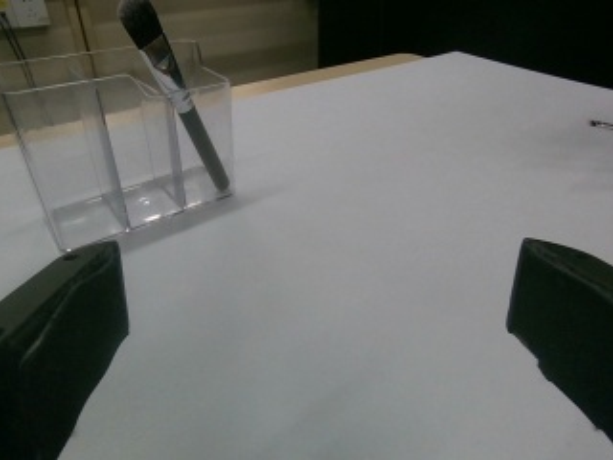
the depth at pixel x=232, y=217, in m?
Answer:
It's roughly 0.29 meters from the lens.
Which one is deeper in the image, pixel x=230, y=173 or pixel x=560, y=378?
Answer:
Pixel x=230, y=173 lies farther out.
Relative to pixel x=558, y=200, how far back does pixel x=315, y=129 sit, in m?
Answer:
by 0.09 meters
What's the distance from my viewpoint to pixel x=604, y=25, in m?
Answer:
Its depth is about 0.95 meters.
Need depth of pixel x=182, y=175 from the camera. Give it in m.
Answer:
The camera is 0.27 meters from pixel x=182, y=175.
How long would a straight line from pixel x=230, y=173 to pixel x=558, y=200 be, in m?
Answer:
~0.25 meters
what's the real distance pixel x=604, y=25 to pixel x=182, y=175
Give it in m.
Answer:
approx 1.07 meters
